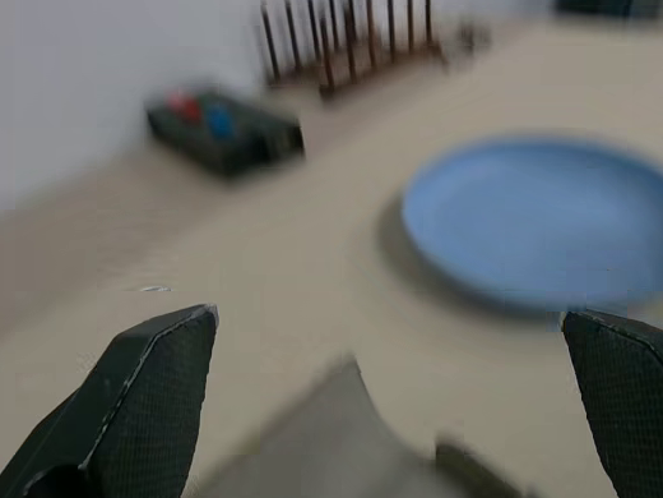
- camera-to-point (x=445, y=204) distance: 14 in.
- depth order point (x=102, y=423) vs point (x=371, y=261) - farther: Point (x=371, y=261).
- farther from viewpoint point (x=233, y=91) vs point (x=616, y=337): Point (x=233, y=91).
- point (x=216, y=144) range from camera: 18 in.
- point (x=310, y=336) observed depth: 11 in.
